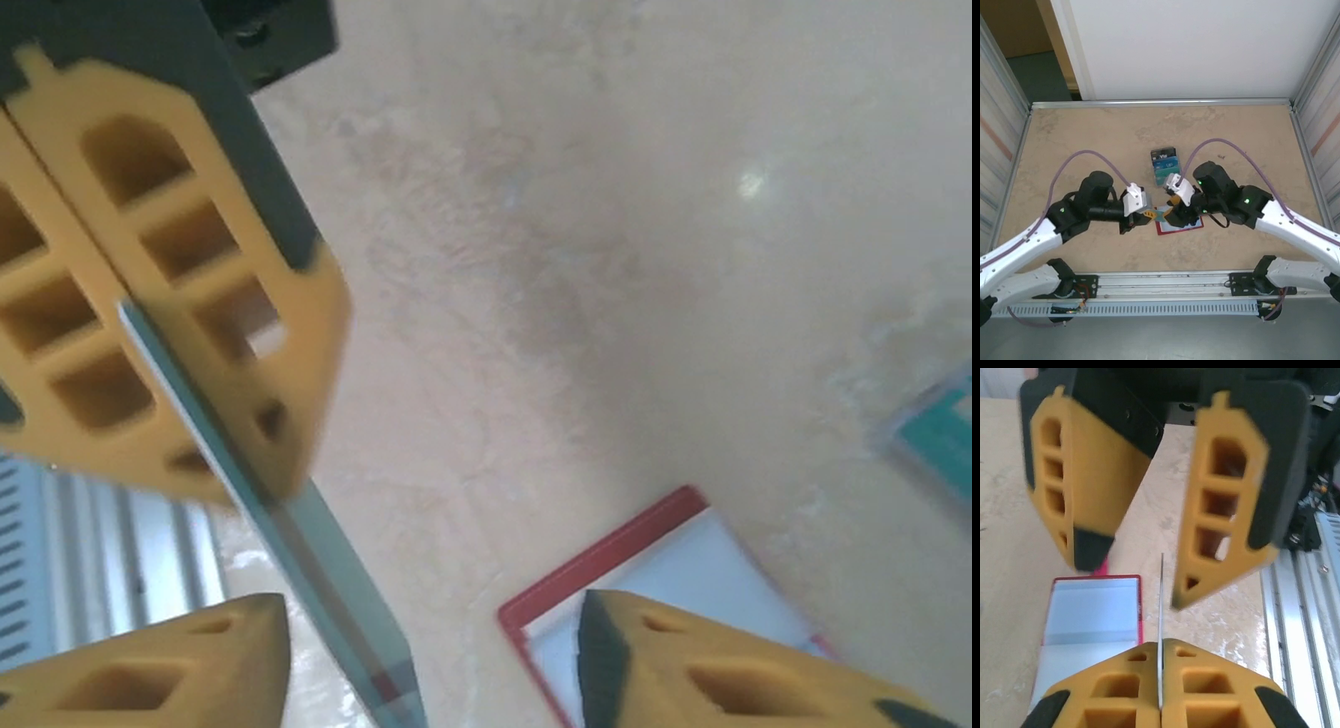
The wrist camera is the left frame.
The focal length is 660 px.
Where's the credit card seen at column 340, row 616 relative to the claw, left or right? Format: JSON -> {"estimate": "left"}
